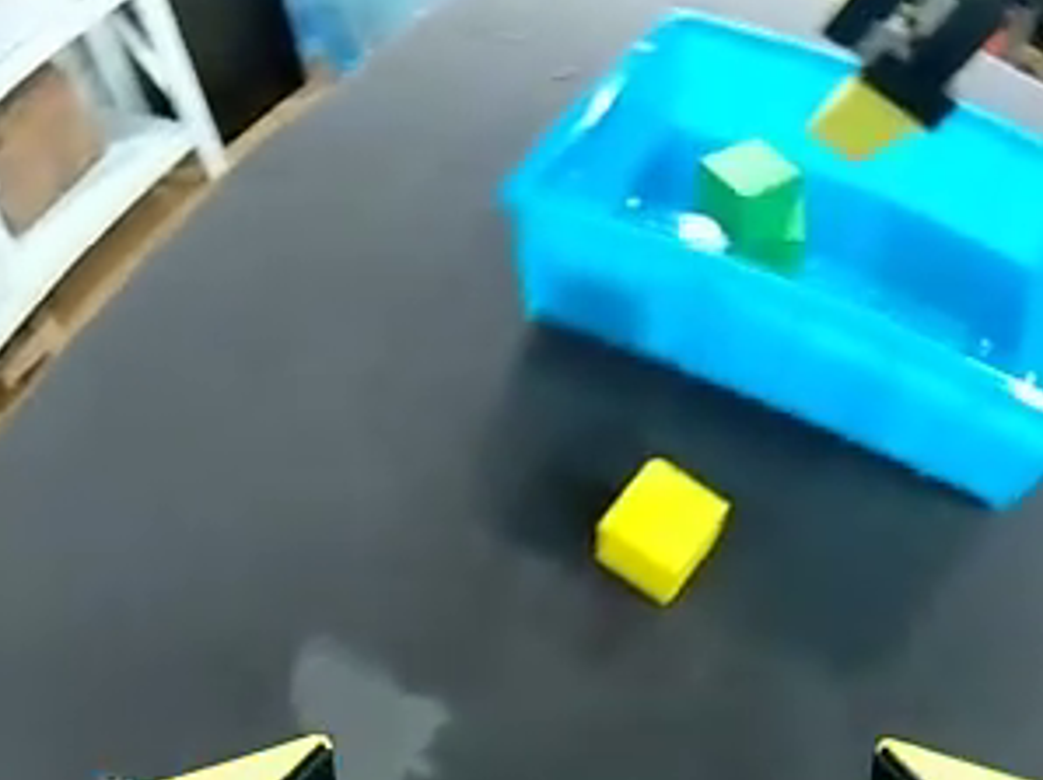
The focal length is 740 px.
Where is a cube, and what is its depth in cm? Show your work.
Pixel: (663, 526)
Opposite edges: (613, 497), (704, 562)
Span in the image = sqrt((704 - 613)^2 + (562 - 497)^2) = 112 px
True span: about 3.6 cm
Distance from the camera = focal length * true span / span in the image = 740 * 3.6 / 112 = 23.8 cm
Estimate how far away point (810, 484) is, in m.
0.276
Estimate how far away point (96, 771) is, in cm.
21.7
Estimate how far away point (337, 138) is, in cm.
37.1
